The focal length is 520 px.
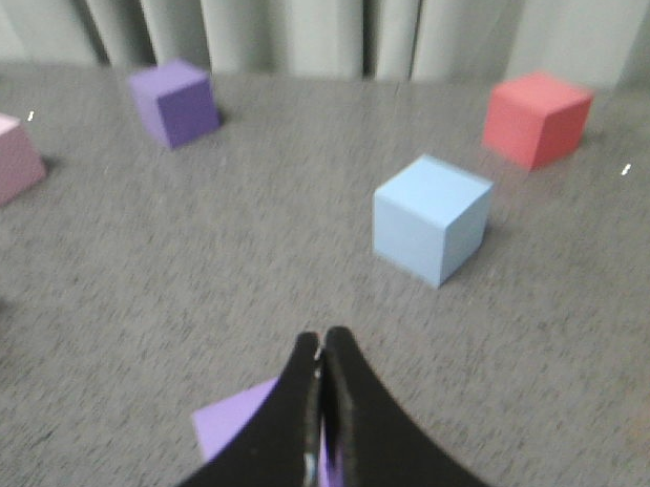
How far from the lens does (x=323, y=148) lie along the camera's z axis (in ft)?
1.681

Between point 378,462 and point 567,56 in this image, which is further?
point 567,56

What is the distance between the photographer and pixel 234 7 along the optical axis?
0.612m

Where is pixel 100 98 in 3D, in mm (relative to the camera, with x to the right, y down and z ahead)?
(-266, -172, 611)

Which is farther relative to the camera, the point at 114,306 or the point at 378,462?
the point at 114,306

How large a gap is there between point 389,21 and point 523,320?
0.387 meters

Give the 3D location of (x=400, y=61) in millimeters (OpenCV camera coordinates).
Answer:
(90, -217, 611)

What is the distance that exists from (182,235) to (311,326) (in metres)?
0.145

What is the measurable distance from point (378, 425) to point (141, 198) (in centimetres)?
42.9

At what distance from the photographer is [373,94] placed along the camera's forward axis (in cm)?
58.9

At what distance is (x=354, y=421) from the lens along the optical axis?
79 mm

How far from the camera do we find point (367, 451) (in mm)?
71

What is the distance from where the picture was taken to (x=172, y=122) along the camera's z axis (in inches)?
19.92

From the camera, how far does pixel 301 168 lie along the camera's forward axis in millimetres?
488

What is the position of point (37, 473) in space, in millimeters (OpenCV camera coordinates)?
(-159, 127, 291)

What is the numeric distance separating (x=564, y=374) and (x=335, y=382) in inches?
10.89

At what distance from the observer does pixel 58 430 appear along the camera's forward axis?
30.8cm

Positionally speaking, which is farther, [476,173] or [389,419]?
[476,173]

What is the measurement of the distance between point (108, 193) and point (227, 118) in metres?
0.158

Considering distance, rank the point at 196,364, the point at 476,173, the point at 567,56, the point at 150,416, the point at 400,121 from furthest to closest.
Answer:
the point at 567,56
the point at 400,121
the point at 476,173
the point at 196,364
the point at 150,416

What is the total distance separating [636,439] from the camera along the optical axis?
291 millimetres

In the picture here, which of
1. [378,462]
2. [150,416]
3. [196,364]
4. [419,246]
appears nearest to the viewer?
[378,462]

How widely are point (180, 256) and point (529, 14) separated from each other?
47.2 centimetres
